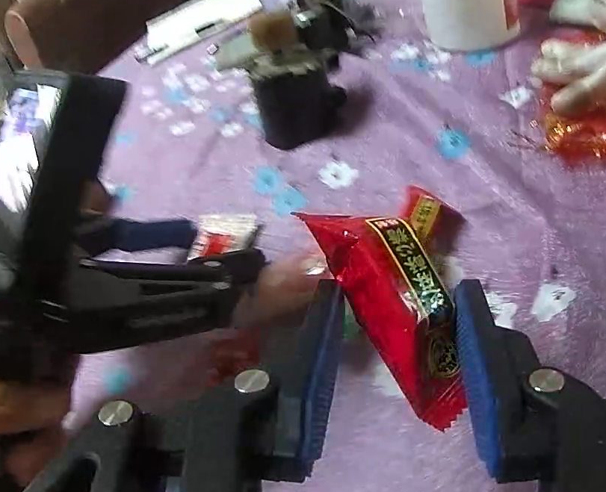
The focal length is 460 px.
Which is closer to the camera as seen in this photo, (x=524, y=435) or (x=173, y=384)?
(x=524, y=435)

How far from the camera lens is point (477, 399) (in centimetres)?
8.1

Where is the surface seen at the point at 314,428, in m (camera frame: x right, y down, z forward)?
(0.001, 0.032, 0.077)

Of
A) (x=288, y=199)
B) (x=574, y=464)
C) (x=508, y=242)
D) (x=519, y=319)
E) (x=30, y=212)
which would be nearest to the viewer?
(x=574, y=464)

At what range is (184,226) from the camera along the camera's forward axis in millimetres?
292

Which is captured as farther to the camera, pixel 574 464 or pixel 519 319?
pixel 519 319

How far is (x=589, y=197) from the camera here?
0.206m

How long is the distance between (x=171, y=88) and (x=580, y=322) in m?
0.490

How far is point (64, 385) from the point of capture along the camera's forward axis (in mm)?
164

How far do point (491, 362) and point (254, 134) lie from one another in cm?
30.7

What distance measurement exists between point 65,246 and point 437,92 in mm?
270

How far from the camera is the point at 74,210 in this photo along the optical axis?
153mm

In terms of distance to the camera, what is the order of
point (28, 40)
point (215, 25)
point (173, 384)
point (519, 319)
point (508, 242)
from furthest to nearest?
1. point (28, 40)
2. point (215, 25)
3. point (173, 384)
4. point (508, 242)
5. point (519, 319)

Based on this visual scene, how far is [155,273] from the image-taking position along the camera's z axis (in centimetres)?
19.7

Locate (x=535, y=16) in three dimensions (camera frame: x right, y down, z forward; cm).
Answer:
(20.7, -20.8, 34.1)

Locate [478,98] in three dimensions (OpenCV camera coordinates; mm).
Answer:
(121, -102, 292)

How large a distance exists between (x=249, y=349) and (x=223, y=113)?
0.827 ft

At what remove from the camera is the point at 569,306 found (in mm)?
162

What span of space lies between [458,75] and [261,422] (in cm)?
32.0

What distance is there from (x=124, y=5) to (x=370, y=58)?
144.9 centimetres

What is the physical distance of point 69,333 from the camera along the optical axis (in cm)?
15.1

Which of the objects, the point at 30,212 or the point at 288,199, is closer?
the point at 30,212

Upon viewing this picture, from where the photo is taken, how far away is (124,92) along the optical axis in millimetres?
154
